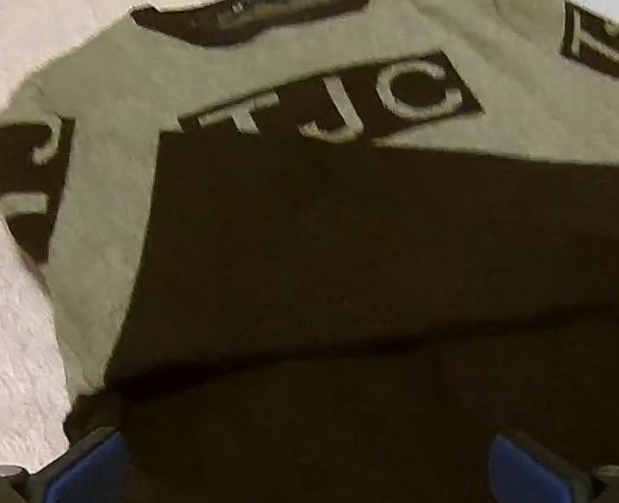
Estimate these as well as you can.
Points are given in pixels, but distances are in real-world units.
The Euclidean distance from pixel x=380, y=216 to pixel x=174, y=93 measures 13.4 cm.
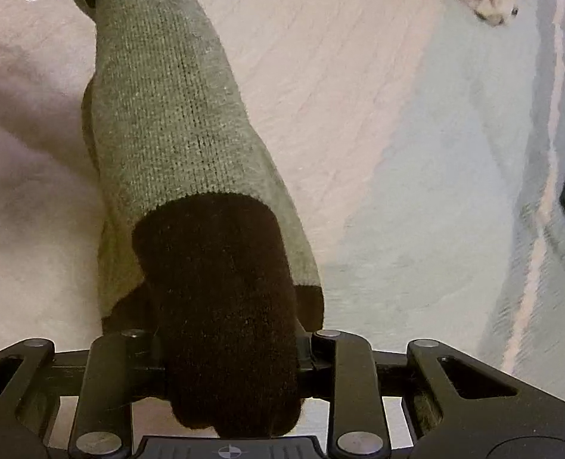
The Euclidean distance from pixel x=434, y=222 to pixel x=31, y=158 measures 44.0 cm.
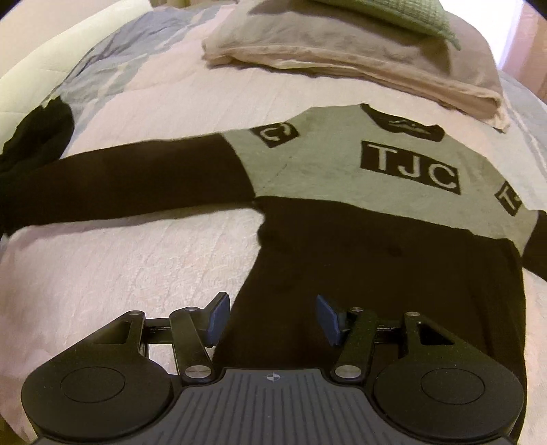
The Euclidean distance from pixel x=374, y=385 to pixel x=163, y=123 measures 41.3 cm.
